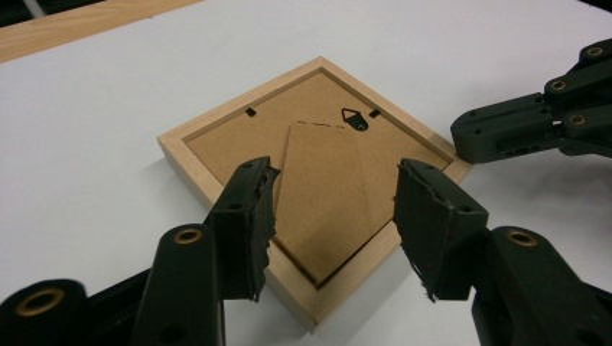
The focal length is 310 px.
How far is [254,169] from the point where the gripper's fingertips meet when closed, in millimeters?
32

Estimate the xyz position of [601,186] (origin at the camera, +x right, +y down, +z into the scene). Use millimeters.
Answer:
(191, 9, 200)

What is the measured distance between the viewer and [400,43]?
0.921 feet

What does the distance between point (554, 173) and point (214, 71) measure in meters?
0.249

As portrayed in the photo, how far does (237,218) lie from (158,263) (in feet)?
0.061

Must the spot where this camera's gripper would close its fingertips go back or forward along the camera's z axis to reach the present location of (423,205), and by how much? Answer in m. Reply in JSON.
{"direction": "back", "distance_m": 0.029}

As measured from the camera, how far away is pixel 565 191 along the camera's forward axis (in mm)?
195

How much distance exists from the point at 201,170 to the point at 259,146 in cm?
3.2

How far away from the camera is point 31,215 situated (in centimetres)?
16.2

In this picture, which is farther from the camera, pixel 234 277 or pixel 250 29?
pixel 250 29

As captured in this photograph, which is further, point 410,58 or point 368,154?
point 410,58

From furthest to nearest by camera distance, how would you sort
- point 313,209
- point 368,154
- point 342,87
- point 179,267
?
point 342,87 > point 368,154 > point 313,209 > point 179,267

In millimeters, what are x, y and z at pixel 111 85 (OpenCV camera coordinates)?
(-139, -63, 224)

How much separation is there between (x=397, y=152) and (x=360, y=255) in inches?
2.57

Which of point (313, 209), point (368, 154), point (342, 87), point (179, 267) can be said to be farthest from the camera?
point (342, 87)

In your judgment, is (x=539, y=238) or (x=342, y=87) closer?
(x=539, y=238)

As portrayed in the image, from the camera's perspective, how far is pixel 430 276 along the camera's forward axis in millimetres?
79

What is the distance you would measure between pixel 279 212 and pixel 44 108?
18.7 cm

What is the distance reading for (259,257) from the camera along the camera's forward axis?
0.268 feet

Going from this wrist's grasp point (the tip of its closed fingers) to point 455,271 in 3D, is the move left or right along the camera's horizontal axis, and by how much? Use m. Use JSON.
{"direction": "right", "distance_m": 0.025}

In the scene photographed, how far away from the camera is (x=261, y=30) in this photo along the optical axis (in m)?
0.277

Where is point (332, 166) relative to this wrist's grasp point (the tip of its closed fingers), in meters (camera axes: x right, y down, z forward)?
(0.003, -0.010, 0.043)

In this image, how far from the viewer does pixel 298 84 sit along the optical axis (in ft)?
0.638

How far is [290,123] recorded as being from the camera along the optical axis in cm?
17.5

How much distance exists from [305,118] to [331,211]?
0.203 ft

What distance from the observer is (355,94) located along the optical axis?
0.191 metres

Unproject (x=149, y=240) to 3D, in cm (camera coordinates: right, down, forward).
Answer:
(-7.9, 3.5, 15.9)
